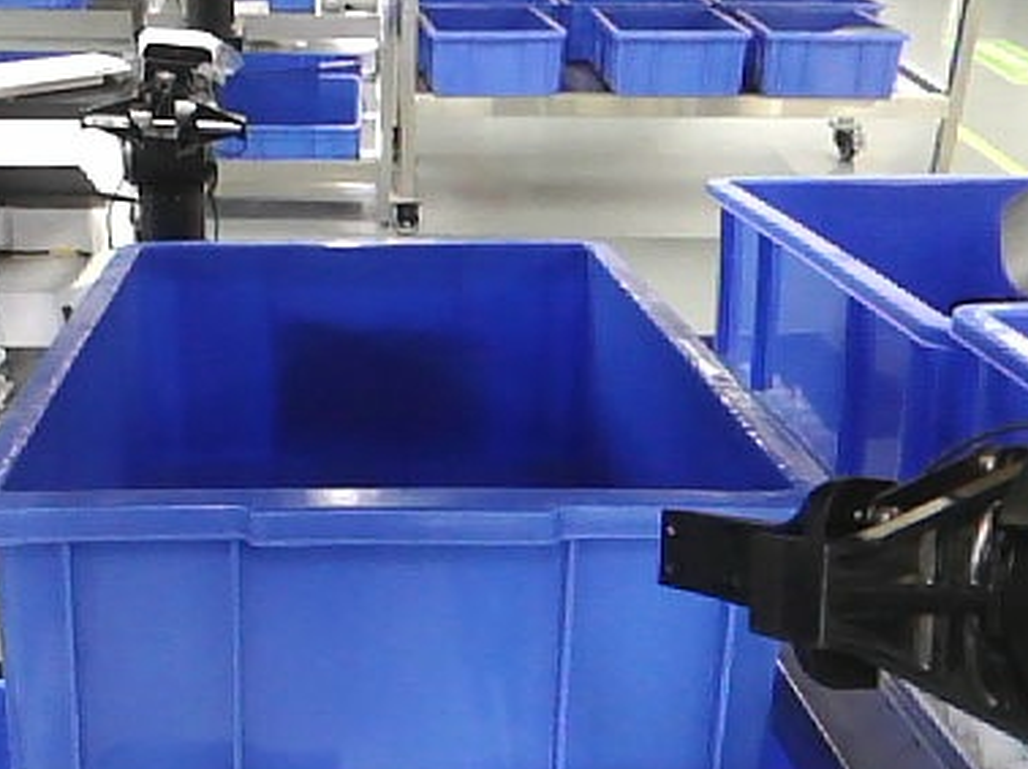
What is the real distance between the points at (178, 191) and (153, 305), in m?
0.52
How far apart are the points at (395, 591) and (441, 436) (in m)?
0.45
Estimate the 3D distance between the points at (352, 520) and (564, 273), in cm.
49.1
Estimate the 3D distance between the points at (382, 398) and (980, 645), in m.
0.72
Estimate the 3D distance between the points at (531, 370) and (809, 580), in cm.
73.3
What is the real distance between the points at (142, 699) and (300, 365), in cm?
44.9
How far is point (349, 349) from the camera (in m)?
0.98
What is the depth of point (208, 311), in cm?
97.4
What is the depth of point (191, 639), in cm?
55.4
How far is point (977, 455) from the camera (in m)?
0.30
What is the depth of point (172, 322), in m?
0.97
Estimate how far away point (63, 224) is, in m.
1.74
